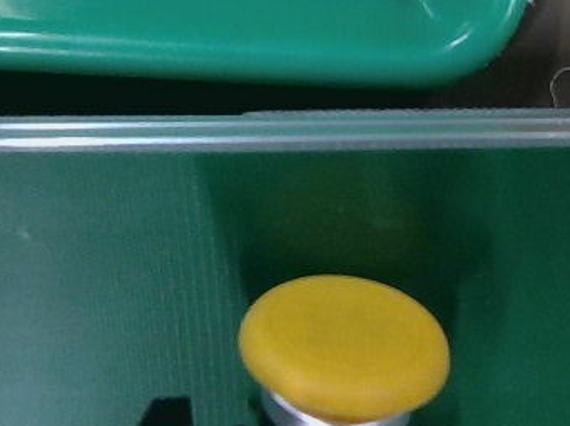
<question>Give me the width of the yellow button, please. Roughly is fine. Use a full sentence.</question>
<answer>The span of the yellow button from edge to edge is 4 cm.</answer>
